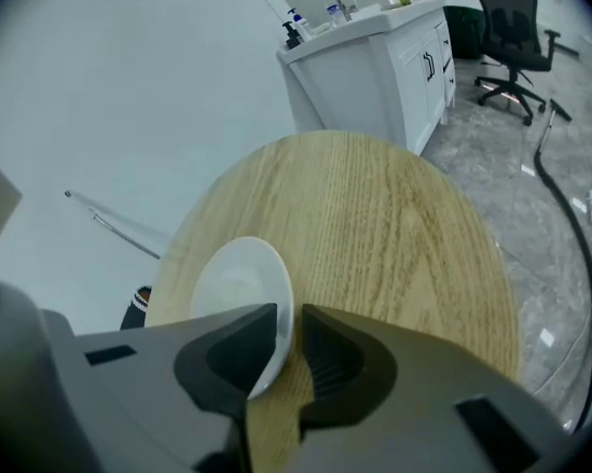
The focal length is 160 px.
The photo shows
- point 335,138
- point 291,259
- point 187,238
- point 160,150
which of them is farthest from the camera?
point 160,150

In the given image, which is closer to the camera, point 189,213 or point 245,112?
point 189,213

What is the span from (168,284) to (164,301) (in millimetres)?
35

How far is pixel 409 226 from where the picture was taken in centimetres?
9.1

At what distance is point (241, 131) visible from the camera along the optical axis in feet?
1.94

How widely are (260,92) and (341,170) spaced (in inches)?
27.38

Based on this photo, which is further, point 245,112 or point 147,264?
point 147,264

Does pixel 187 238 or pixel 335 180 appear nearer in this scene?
pixel 335 180

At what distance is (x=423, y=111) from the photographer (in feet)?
1.54

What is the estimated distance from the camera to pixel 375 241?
101 millimetres

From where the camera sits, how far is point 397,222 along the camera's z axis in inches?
3.81

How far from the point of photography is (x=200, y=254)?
240 millimetres

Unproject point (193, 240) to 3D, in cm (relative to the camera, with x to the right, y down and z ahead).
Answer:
(-19.6, 1.0, 28.1)

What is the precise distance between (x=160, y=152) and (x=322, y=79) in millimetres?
714

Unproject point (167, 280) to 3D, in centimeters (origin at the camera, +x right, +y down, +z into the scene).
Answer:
(-27.7, 10.0, 29.4)

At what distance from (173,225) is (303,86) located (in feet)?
2.90

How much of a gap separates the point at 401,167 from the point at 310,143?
0.12 meters

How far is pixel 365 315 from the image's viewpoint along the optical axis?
0.09 metres

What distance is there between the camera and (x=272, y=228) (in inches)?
6.46

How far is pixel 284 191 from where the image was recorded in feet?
0.59

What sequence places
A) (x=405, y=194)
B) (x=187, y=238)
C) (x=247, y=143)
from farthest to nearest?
(x=247, y=143), (x=187, y=238), (x=405, y=194)

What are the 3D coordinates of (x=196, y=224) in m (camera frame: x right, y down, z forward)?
(-0.205, -0.023, 0.304)

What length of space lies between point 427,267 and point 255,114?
776 mm
